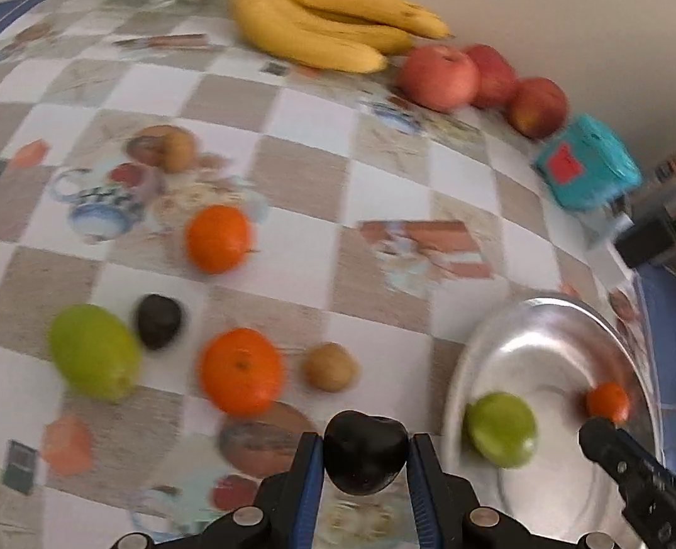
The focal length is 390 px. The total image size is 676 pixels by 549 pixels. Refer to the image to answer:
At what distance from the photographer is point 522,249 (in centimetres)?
29.7

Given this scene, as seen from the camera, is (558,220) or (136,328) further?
(558,220)

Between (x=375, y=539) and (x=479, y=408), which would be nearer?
(x=375, y=539)

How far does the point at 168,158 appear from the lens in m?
0.21

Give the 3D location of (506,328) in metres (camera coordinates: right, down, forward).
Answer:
(0.106, 0.032, 0.225)

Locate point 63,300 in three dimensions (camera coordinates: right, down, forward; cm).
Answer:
(-14.8, 0.7, 17.1)

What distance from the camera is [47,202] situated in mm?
192

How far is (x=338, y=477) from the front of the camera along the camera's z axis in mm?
107

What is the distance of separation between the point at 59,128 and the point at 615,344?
1.511ft

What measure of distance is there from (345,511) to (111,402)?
0.13m

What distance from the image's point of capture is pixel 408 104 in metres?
0.34

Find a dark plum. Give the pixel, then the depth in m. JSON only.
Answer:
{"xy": [365, 453], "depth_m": 0.104}

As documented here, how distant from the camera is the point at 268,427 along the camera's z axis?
176 millimetres

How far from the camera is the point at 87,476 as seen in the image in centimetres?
13.5

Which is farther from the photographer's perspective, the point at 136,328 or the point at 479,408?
the point at 479,408

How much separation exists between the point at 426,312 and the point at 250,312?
4.26 inches

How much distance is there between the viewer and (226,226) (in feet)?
0.61

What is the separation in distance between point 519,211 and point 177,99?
0.987 feet
